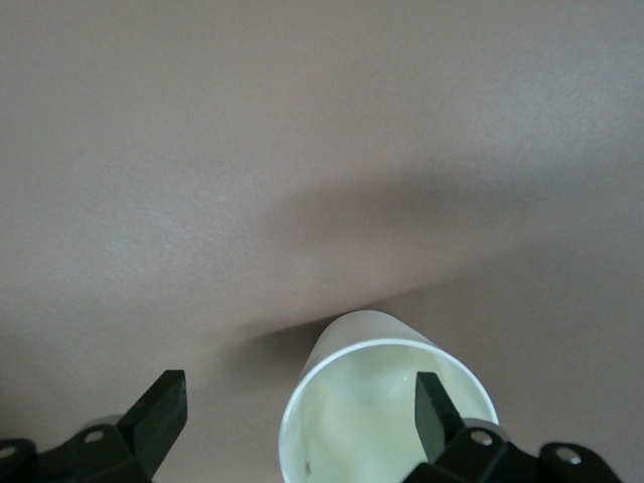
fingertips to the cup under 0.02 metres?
No.
